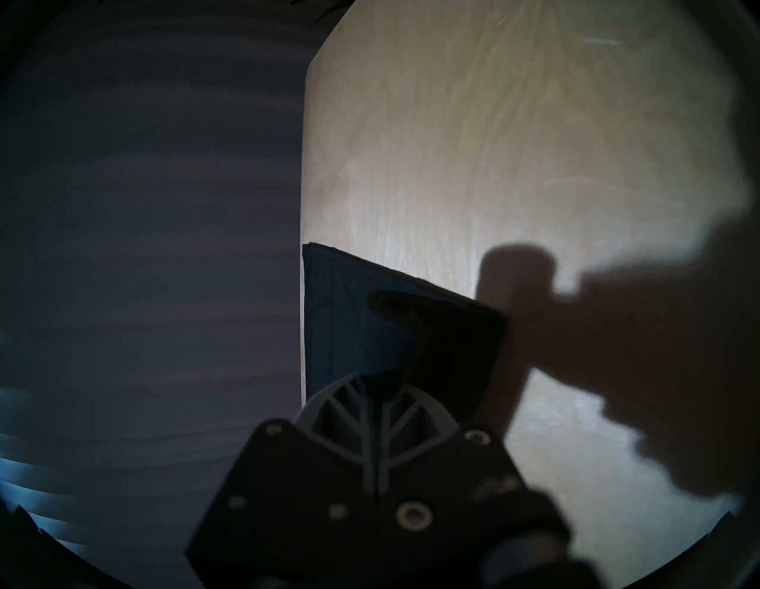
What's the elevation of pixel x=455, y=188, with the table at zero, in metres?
0.000 meters
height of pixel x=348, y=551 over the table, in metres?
0.101 meters
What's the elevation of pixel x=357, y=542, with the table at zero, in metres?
0.099 meters
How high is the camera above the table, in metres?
0.113 meters
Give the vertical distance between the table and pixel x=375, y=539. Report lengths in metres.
0.096 meters
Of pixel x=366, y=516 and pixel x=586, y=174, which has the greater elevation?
Pixel x=366, y=516
